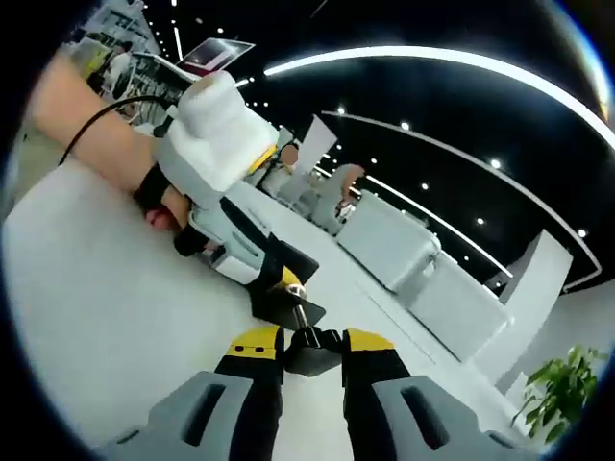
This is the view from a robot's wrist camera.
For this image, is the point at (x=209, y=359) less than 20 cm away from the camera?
yes

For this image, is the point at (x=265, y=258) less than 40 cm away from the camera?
yes

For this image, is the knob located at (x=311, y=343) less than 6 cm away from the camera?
no

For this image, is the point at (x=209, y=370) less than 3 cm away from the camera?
no

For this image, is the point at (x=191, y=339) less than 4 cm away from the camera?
no

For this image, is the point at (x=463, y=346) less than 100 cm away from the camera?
yes

